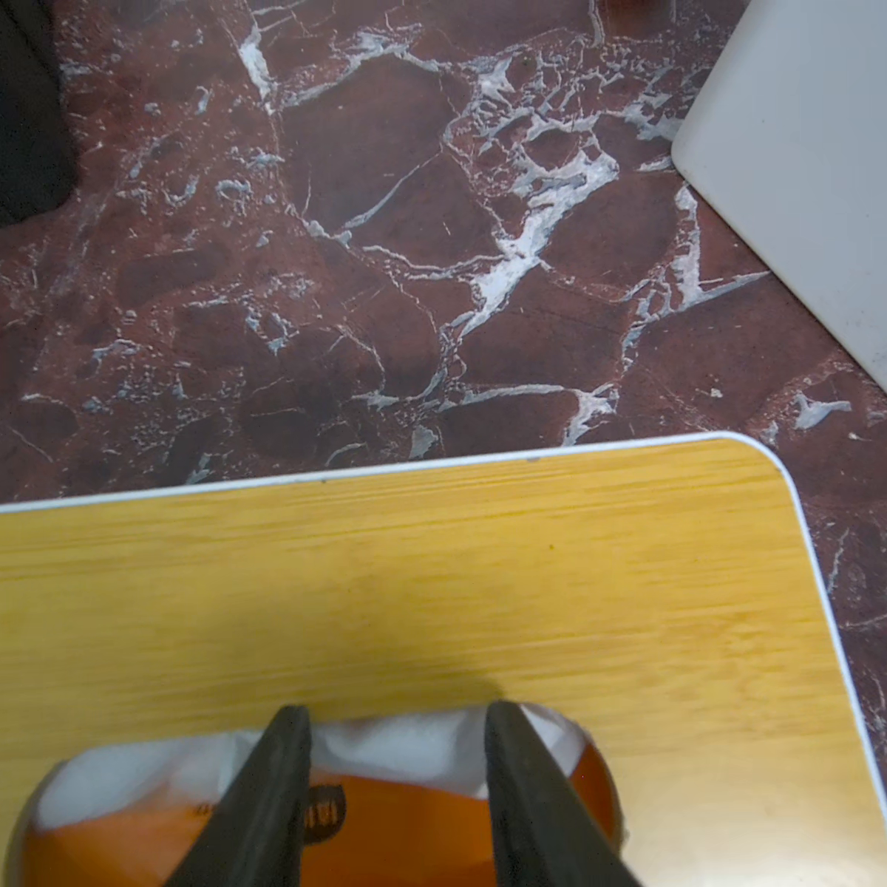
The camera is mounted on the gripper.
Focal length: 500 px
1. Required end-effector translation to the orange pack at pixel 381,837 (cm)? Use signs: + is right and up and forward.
-0.3, -2.0, -0.8
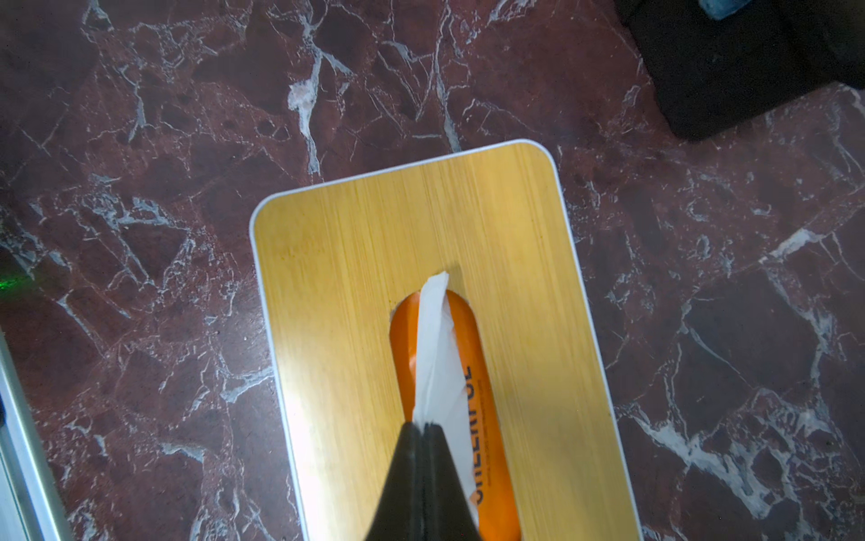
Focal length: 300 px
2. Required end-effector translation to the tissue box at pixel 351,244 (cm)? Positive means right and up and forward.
-3.1, 4.0, 5.2
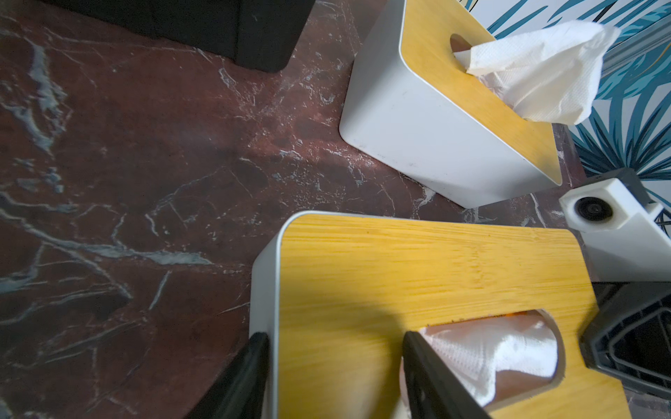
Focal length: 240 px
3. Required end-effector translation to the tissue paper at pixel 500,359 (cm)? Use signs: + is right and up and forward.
7.9, -2.2, 0.7
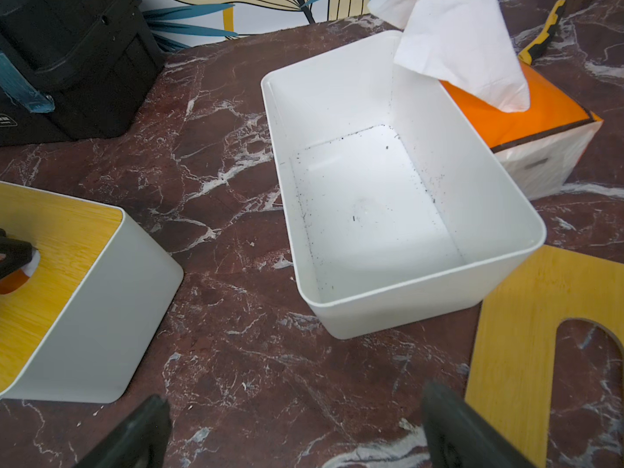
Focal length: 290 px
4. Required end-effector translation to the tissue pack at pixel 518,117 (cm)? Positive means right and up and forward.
15.1, 6.2, 14.9
